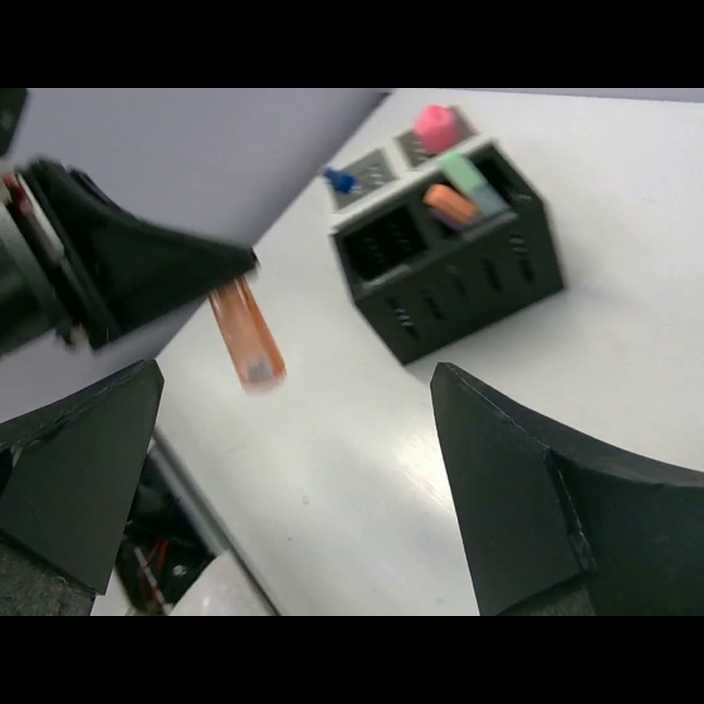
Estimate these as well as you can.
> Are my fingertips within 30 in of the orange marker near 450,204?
Yes.
